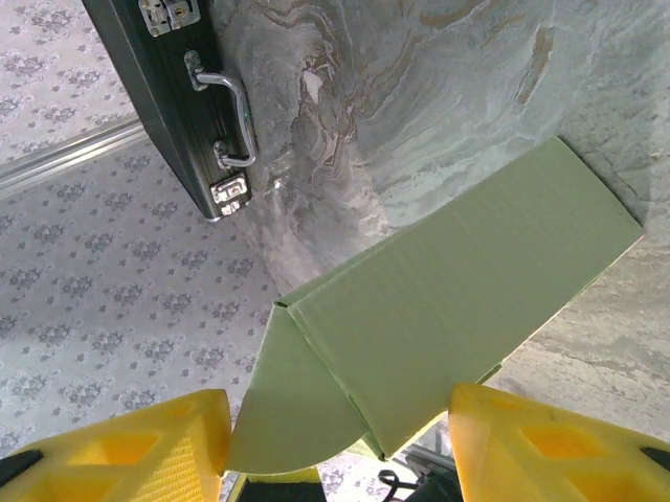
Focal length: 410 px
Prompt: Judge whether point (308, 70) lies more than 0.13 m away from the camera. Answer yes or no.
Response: yes

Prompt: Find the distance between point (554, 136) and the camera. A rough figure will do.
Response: I'd say 0.13 m.

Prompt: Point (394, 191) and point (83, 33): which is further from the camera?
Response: The farther one is point (83, 33).

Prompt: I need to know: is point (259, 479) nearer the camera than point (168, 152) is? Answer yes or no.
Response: yes

